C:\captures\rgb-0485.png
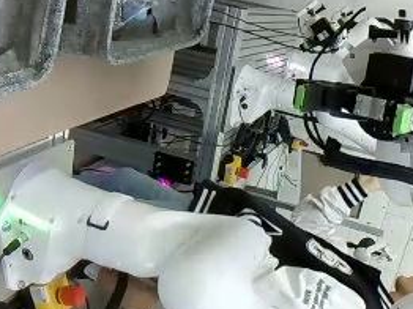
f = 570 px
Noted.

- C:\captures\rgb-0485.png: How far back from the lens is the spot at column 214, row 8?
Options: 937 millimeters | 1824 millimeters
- 1824 millimeters
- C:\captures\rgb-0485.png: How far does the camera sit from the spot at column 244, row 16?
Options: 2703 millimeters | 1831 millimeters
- 1831 millimeters
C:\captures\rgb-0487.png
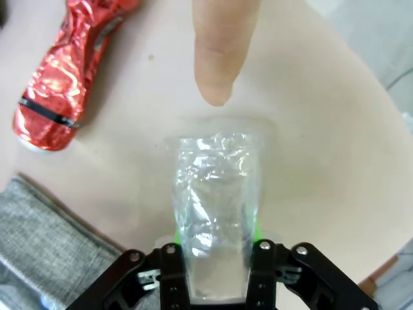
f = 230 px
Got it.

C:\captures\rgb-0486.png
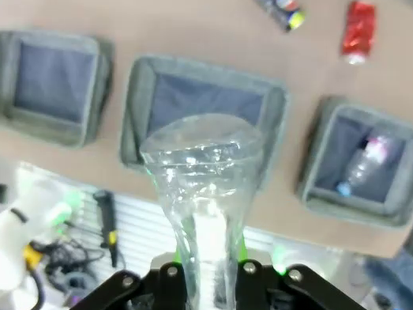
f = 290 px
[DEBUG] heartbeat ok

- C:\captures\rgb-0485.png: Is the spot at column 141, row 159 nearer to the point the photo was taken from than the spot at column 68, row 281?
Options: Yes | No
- No
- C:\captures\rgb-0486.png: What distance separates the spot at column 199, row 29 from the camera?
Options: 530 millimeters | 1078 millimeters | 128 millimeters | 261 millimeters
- 530 millimeters
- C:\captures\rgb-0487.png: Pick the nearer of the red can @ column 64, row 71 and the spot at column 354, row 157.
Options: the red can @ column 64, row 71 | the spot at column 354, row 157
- the red can @ column 64, row 71
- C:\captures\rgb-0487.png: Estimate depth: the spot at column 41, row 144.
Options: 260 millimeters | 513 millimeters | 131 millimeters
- 131 millimeters
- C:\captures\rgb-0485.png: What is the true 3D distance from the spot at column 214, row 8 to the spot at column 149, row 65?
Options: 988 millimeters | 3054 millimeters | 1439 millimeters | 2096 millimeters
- 988 millimeters
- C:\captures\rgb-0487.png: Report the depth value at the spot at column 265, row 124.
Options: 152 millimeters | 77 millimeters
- 152 millimeters
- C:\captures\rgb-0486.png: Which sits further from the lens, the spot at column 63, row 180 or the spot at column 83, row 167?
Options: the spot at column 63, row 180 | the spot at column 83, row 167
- the spot at column 63, row 180
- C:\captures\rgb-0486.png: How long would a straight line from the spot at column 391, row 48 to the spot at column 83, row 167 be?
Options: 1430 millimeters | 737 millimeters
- 737 millimeters
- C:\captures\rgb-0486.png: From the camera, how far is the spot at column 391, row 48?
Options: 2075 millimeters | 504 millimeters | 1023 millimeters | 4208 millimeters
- 504 millimeters
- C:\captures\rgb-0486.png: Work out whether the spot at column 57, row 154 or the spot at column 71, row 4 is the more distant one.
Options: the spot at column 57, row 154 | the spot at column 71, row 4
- the spot at column 57, row 154
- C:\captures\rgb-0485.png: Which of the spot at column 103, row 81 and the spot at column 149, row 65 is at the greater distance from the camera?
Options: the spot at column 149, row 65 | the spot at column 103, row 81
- the spot at column 149, row 65
